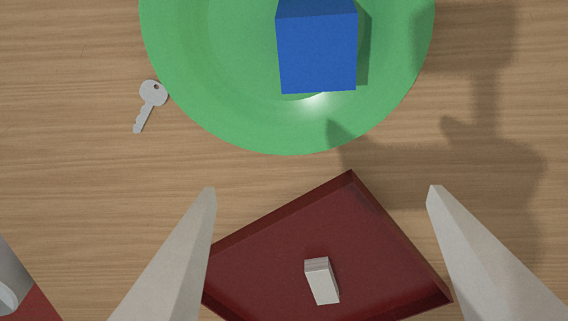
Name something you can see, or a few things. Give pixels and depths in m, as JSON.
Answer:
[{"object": "block", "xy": [317, 45], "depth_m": 0.208}, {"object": "key", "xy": [150, 99], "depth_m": 0.283}, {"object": "tray", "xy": [317, 232], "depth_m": 0.358}, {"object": "plate", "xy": [243, 75], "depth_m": 0.268}]

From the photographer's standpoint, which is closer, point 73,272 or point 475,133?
point 475,133

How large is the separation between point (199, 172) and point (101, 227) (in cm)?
12.9

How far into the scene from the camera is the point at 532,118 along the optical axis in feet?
0.923

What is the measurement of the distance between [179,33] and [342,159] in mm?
157

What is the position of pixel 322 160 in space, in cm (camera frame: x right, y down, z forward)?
(3.2, 0.0, 31.2)

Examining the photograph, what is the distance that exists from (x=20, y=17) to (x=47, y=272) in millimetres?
288

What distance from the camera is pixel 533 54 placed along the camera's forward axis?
25.4 cm

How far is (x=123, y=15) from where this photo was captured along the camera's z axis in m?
0.251

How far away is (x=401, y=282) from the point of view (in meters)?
0.396

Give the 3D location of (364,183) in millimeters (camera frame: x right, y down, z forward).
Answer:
(69, 20, 325)

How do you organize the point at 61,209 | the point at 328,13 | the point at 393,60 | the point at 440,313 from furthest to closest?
the point at 440,313 > the point at 61,209 > the point at 393,60 > the point at 328,13

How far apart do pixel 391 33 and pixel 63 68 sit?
0.761 feet

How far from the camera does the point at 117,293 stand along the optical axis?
436mm

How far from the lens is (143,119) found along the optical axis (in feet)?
0.965

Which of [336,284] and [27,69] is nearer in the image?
[27,69]

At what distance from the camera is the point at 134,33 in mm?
258

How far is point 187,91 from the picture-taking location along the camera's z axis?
0.868 ft
